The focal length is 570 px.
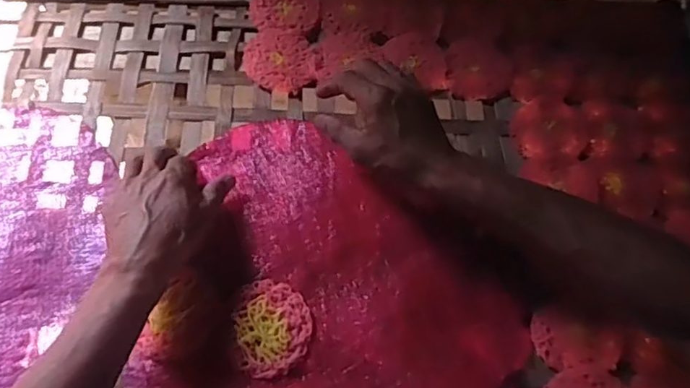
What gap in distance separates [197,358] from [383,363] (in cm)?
15.6

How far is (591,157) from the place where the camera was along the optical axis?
1.915 feet

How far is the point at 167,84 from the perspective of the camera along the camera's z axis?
0.611 meters

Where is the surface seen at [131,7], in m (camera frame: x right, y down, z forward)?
(-0.245, -0.214, 0.656)

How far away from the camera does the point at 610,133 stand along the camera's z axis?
1.975ft

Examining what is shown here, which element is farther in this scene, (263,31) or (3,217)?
(263,31)

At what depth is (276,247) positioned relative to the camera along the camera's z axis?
516 millimetres

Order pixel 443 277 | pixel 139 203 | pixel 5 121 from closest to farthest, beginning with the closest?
pixel 139 203 < pixel 443 277 < pixel 5 121

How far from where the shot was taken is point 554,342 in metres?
0.498

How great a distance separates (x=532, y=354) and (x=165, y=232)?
333 mm

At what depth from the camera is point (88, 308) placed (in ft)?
1.350

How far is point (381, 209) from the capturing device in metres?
0.540

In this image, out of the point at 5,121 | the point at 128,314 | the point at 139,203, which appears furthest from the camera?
the point at 5,121

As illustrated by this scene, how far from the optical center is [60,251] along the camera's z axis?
1.717ft

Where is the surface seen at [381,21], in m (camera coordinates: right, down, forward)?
(0.041, -0.196, 0.649)

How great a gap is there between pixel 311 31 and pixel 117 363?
0.407 metres

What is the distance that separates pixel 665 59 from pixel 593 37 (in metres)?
0.084

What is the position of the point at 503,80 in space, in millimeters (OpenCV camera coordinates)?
(172, -123, 623)

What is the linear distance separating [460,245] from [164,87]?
13.79 inches

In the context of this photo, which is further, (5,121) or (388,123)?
(5,121)

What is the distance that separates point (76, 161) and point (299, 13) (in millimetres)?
289

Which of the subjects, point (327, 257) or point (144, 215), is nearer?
point (144, 215)

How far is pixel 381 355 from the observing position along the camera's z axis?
48.1 centimetres
